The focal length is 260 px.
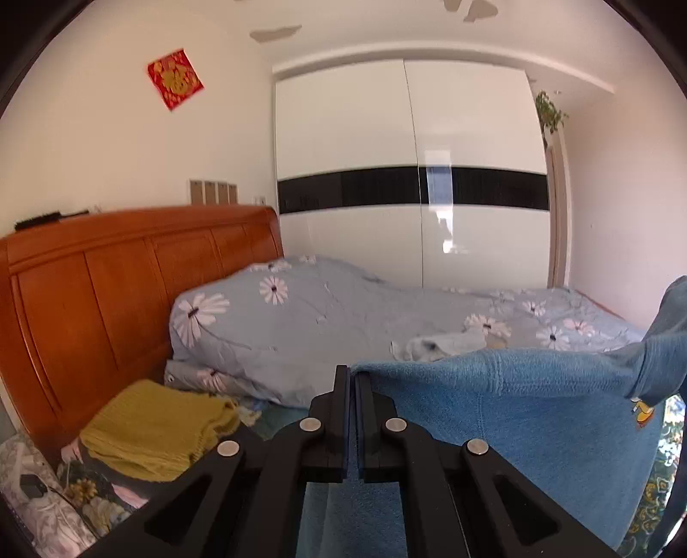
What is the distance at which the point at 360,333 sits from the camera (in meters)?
1.057

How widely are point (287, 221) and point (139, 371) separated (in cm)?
158.2

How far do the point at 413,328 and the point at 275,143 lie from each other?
1.771m

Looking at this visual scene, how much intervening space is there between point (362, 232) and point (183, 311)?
1.369m

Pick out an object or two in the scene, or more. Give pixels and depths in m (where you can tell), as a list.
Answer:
- glossy white wardrobe (408, 215): 1.739 m
- folded mustard-yellow knit (159, 429)
- orange wooden headboard (107, 279)
- red paper square (175, 78)

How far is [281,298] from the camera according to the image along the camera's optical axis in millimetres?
1032

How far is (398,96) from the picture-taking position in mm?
1458

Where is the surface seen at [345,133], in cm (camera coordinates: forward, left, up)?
(164.2, 1.2, 123.6)

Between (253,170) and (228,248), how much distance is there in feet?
2.471

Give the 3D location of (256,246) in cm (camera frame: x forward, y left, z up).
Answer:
(139.9, 51.1, 31.7)

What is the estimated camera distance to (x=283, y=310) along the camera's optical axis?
1.003 meters

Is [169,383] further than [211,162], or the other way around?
[211,162]

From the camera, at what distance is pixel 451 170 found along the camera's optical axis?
156.5 cm

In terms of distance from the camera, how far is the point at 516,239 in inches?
62.58

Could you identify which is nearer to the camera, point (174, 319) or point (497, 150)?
point (174, 319)

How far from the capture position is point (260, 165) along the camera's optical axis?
162.5cm

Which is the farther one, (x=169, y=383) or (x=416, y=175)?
(x=416, y=175)

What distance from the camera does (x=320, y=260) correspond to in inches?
59.78
